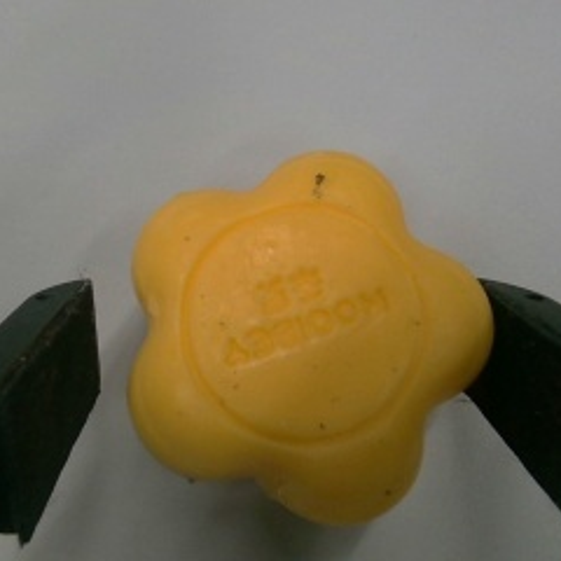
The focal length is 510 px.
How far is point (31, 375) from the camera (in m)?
0.071
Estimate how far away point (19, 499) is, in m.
0.068
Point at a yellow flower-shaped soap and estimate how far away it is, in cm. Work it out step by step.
Position in the image: (321, 321)
Opposite edges: (203, 478), (385, 178)
Size in pixels = √((385 − 203)² + (478 − 178)²) = 351 px
Actual size ≈ 5.9 cm
Distance from the camera = focal length × actual size / size in pixels = 510 × 5.9 / 351 = 8.6 cm
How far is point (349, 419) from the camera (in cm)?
7.9
